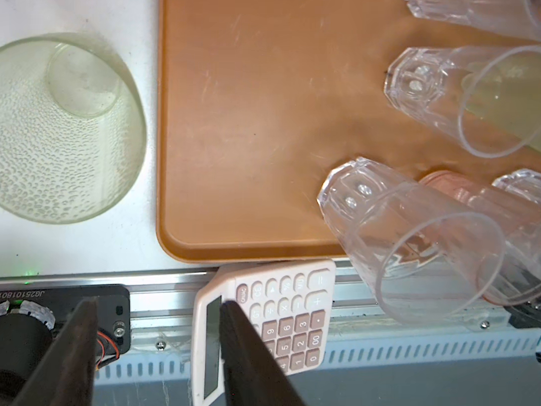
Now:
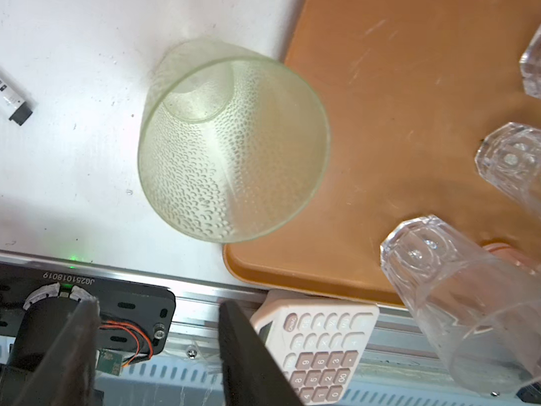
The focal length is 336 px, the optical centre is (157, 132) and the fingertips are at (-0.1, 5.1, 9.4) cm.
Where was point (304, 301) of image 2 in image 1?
[252, 270]
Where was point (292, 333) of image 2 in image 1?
[247, 305]
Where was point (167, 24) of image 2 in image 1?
[41, 28]
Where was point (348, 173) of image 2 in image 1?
[261, 133]
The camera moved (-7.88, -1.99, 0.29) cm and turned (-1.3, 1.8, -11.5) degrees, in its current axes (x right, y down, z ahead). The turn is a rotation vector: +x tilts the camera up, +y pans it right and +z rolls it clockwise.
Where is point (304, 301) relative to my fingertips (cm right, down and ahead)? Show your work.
Same point in image 1: (252, 270)
Lens distortion: small
Without the rotation = (252, 270) rotated by (1.3, -1.8, 11.5) degrees = (212, 275)
Shift in x = 212 − 304 = -92 px
Pixels from centre = 212 − 157 = 55 px
Depth = (focal length × move right − pixels from centre × move ahead) / shift = (336 × (-7.88) − 55 × 0.29) / (-92) = (-2647.68 − 15.95) / (-92) = -2663.63 / (-92) = 29.0 cm
Right of the camera ≈ 12.7 cm
Down from the camera ≈ 13.7 cm
Offset = (right, down, depth) − fingertips = (12.7, 13.7, 29.0) − (-0.1, 5.1, 9.4) = (12.8, 8.6, 19.6) cm
Between the fingers? no
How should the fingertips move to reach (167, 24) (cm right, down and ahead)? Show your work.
Same point in image 1: (41, 28)
Lens distortion: small
Without the rotation = (41, 28) rotated by (1.3, -1.8, 11.5) degrees = (53, -4)
Shift in x = 53 − 167 = -114 px
Pixels from centre = 53 − 157 = -104 px
Depth = (focal length × move right − pixels from centre × move ahead) / shift = (336 × (-7.88) − (-104) × 0.29) / (-114) = (-2647.68 − (-30.16)) / (-114) = -2617.52 / (-114) = 23.0 cm
Right of the camera ≈ 0.7 cm
Down from the camera ≈ -6.9 cm
Offset = (right, down, depth) − fingertips = (0.7, -6.9, 23.0) − (-0.1, 5.1, 9.4) = (0.8, -12.0, 13.6) cm
Between the fingers? no
